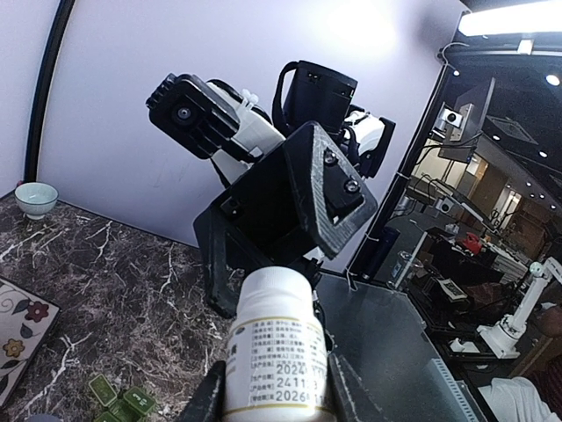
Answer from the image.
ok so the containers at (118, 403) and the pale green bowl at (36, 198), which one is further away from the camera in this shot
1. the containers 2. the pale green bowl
2. the pale green bowl
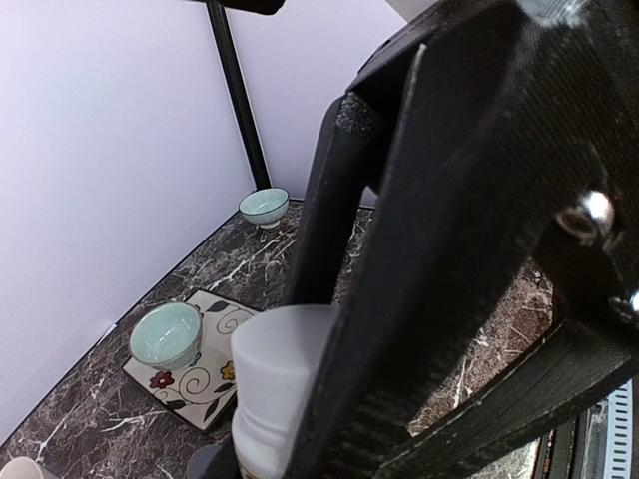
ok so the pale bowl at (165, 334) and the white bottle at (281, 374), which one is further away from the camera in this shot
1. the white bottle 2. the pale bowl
2. the pale bowl
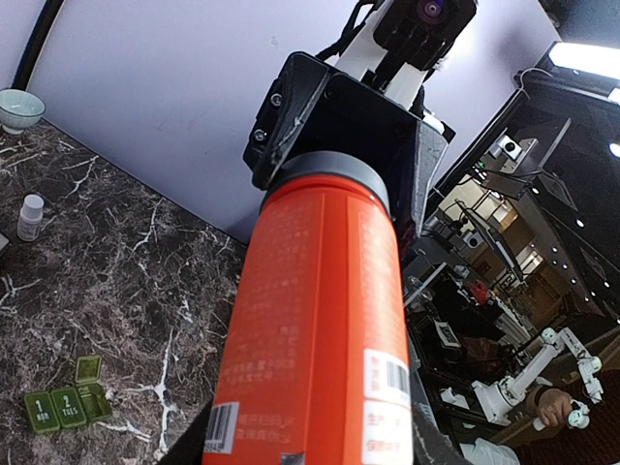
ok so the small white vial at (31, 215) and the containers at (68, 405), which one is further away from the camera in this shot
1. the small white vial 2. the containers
1. the small white vial
